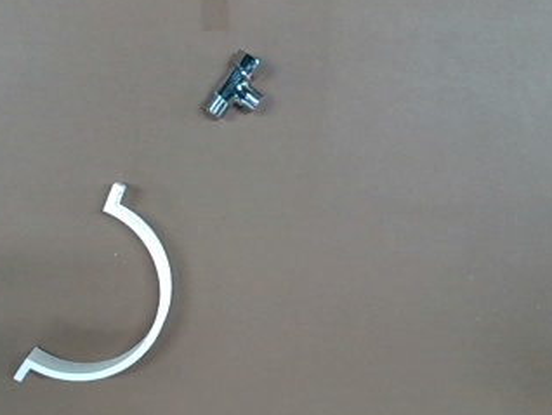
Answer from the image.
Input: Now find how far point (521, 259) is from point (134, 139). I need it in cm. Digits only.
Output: 34.6
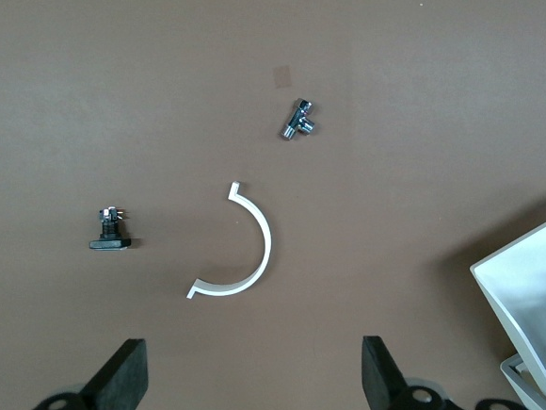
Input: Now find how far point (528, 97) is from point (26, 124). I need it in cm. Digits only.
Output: 73.8
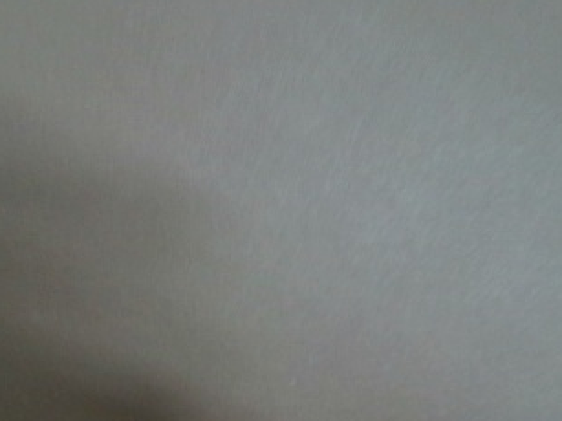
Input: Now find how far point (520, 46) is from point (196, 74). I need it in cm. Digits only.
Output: 9.6
